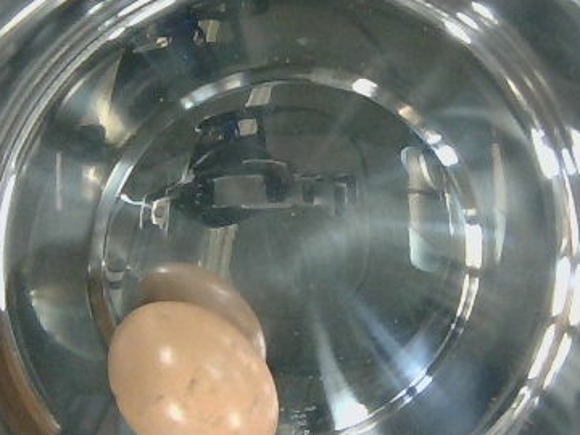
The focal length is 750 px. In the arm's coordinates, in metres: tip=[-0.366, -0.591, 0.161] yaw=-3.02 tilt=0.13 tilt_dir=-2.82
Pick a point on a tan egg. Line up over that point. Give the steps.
Tan egg: pixel (194, 389)
Going straight down, the gripper lands at: (278, 274)
Error right in the picture ≈ -0.031 m
Error up in the picture ≈ -0.026 m
Picture right, in the arm's axes = (cos(yaw), sin(yaw)) = (cos(-3.02), sin(-3.02)) = (-0.993, -0.121)
Picture up, in the arm's axes = (-sin(yaw), cos(yaw)) = (0.121, -0.993)
Move = error right * picture right + error up * picture up = -0.031 * (-0.993, -0.121) + (-0.026) * (0.121, -0.993) = (0.028, 0.030) m
Goal = tip + move = (-0.366, -0.591) + (0.028, 0.030) = (-0.338, -0.561) m
Length of the move = sqrt(0.028^2 + 0.030^2) = 0.041 m
Lined up before the move (within 0.02 m)? 0.041 >= 0.02, so no
